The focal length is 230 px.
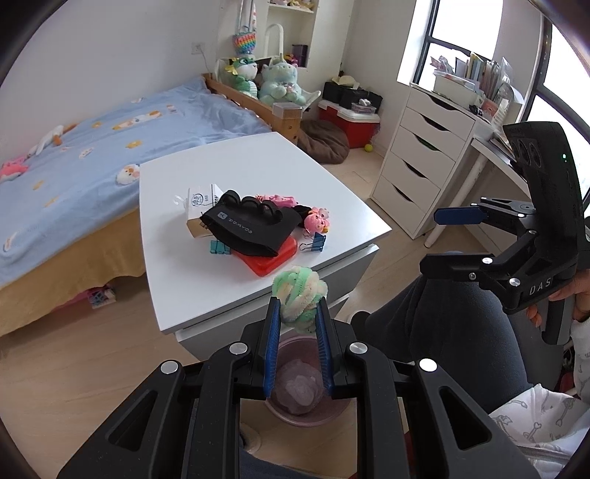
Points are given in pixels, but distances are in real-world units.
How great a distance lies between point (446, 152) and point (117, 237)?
46.01 inches

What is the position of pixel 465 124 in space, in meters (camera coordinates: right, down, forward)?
(0.635, -0.478, 0.585)

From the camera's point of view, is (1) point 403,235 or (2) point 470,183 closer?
(2) point 470,183

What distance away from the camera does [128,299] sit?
2.151ft

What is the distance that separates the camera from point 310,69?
4.206ft

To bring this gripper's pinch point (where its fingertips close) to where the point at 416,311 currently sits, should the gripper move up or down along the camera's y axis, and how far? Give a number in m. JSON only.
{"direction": "down", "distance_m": 0.060}

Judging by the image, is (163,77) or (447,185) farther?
(163,77)

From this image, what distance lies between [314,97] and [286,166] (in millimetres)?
1011

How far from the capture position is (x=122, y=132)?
2.222 feet

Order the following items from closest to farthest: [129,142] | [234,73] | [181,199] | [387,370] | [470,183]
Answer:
[387,370] < [181,199] < [129,142] < [470,183] < [234,73]

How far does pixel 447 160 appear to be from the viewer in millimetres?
732

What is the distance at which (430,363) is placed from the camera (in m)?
0.062

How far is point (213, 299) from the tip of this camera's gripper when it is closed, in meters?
0.133

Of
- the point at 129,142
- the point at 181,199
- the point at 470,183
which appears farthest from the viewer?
the point at 470,183

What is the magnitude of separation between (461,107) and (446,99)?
72 mm

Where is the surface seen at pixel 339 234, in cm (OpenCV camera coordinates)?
(5.9, -2.2, 31.3)

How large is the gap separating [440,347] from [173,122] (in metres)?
1.105

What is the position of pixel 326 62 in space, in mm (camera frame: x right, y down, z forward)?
(222, -1431, 1281)

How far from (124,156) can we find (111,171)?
0.384 ft

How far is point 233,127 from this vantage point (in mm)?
609

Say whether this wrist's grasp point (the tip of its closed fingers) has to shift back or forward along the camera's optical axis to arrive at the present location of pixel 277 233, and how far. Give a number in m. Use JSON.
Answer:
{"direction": "forward", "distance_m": 0.124}

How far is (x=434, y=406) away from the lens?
0.142ft

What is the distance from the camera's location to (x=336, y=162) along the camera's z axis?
1.403m

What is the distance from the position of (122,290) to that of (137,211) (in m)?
0.431

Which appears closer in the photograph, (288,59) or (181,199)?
(181,199)

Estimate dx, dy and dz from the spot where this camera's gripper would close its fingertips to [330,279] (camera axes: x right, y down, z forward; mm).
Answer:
(51, 10, 209)

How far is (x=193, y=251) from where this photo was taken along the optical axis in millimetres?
262
